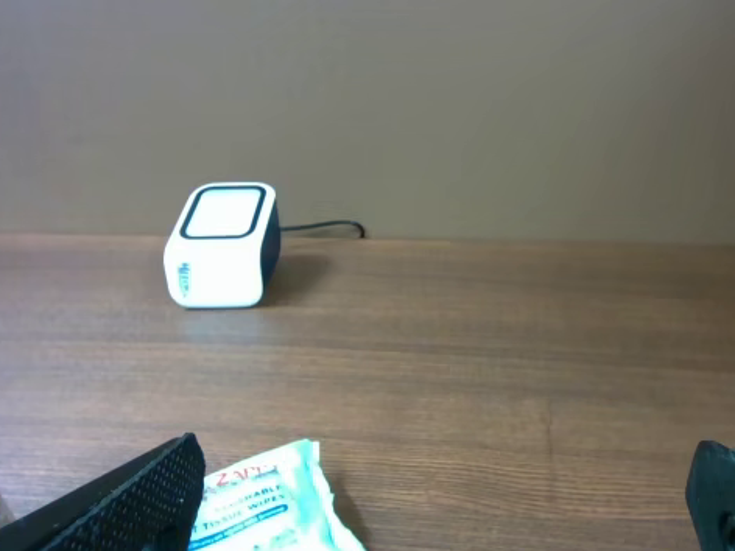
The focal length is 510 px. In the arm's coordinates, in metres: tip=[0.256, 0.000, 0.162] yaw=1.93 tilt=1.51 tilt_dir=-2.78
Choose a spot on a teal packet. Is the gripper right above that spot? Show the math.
Teal packet: at (268, 520)
Spot straight below the gripper: below the picture
Offset right in the picture ~ -0.087 m
Offset up in the picture ~ 0.093 m
Picture right, in the arm's axes = (cos(yaw), sin(yaw)) = (cos(1.93), sin(1.93)) = (-0.352, 0.936)
Picture up, in the arm's axes = (-sin(yaw), cos(yaw)) = (-0.936, -0.352)
Move = offset right * picture right + offset up * picture up = -0.087 * (-0.352, 0.936) + 0.093 * (-0.936, -0.352) = (-0.056, -0.114) m
New position = tip + move = (0.256, 0.000) + (-0.056, -0.114) = (0.200, -0.114) m
Length of the move = sqrt((-0.056)**2 + (-0.114)**2) = 0.127 m
Lined up (within 0.02 m)? 0.127 >= 0.02, so no
